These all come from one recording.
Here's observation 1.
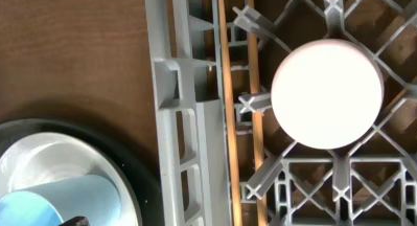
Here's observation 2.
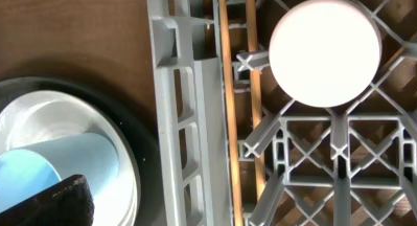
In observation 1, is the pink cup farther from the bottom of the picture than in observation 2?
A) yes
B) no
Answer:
B) no
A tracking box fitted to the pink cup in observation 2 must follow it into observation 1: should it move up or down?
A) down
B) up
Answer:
A) down
